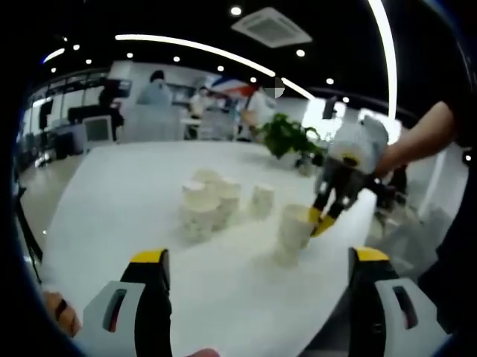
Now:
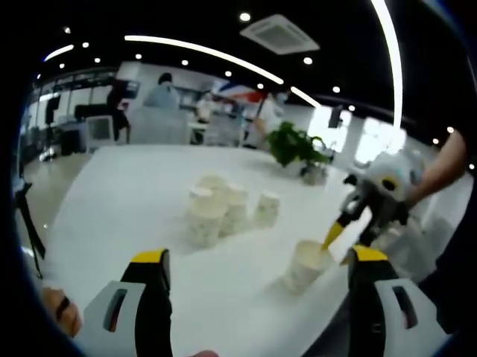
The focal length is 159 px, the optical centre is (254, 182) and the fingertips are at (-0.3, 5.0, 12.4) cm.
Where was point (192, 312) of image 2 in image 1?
[190, 309]
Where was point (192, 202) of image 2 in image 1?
[184, 197]
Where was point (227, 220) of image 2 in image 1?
[220, 213]
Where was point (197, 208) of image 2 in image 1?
[188, 202]
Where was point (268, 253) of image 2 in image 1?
[264, 245]
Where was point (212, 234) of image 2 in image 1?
[205, 228]
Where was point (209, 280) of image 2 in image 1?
[205, 276]
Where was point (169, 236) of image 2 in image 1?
[165, 232]
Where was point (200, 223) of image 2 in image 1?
[191, 217]
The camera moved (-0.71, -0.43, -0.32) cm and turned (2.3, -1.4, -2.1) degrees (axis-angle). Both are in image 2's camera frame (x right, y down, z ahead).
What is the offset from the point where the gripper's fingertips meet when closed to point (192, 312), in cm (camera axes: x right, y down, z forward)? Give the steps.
In image 1: (190, 309)
Lens distortion: too large to triangulate
Depth ≈ 15.5 cm
Right of the camera ≈ -8.8 cm
Down from the camera ≈ 18.5 cm
Offset = (right, down, depth) - fingertips = (-8.8, 18.5, 15.5) - (-0.3, 5.0, 12.4) = (-8.5, 13.5, 3.1) cm
Would closing now pinch that exact spot? no
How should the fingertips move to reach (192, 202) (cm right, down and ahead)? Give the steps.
In image 1: (184, 197)
Lens distortion: small
Without the rotation = (184, 197) rotated by (-2.3, 1.4, 2.1) degrees = (188, 201)
Disparity in x = 188 - 192 = -4 px, too small to triangulate
Depth ≈ 29.1 cm
Right of the camera ≈ -12.1 cm
Down from the camera ≈ 3.9 cm
Offset = (right, down, depth) - fingertips = (-12.1, 3.9, 29.1) - (-0.3, 5.0, 12.4) = (-11.8, -1.1, 16.7) cm
Would closing now pinch that exact spot? no
